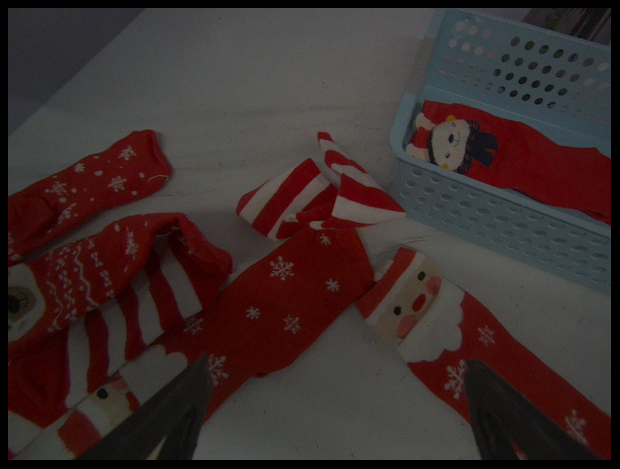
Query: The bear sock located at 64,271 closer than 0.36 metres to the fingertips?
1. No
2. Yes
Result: 2. Yes
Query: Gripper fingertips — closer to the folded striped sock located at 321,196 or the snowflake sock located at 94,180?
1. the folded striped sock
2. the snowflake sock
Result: 1. the folded striped sock
